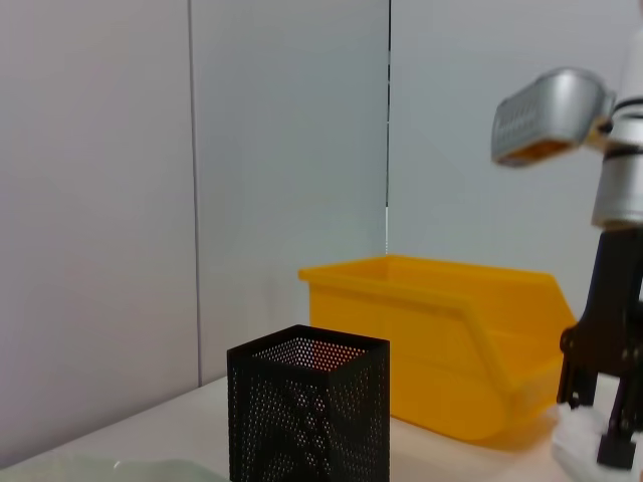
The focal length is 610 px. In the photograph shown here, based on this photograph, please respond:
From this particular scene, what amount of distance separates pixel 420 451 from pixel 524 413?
8.3 cm

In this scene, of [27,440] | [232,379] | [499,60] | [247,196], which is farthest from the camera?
[499,60]

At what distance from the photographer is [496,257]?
2.821ft

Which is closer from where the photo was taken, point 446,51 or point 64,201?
point 64,201

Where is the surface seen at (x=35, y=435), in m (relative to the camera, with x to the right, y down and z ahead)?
(-0.213, 0.147, 0.472)

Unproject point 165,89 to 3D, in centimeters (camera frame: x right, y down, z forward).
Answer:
(-13.3, -13.8, 54.9)

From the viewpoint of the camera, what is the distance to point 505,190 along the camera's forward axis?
842mm

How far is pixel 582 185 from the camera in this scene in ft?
2.607

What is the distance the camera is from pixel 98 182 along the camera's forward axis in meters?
0.499

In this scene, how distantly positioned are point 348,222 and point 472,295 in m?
0.275

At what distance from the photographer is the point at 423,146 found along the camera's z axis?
892 mm

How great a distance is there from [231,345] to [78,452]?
0.207 m

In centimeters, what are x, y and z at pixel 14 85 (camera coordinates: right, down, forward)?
(-21.2, -11.2, 43.6)

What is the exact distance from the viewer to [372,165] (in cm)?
88.2

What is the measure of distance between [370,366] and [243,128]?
14.24 inches

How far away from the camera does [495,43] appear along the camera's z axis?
825 millimetres

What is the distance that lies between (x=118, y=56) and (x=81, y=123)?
0.218ft

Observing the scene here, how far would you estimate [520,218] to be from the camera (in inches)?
32.98

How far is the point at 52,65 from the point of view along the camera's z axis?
0.459 metres

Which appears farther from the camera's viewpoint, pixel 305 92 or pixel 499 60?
pixel 499 60

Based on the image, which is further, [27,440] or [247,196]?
[247,196]

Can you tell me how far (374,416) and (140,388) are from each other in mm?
272

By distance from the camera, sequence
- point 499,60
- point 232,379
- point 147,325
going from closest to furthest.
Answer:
1. point 232,379
2. point 147,325
3. point 499,60
